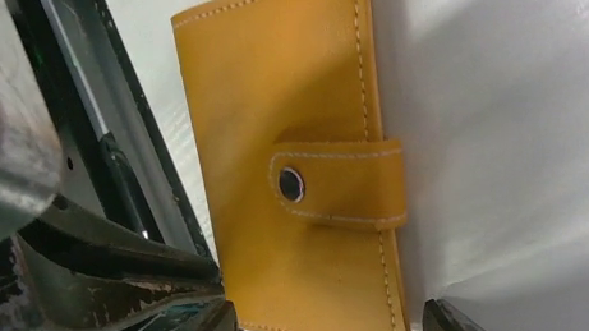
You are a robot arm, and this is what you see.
<question>Which side of the fingers is the wallet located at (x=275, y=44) on, and how far over?</question>
<answer>left by 1.4 centimeters</answer>
<question>What is the depth gap between the gripper fingertips and the wallet, along the approach direction only?</question>
<answer>about 5.2 centimeters</answer>
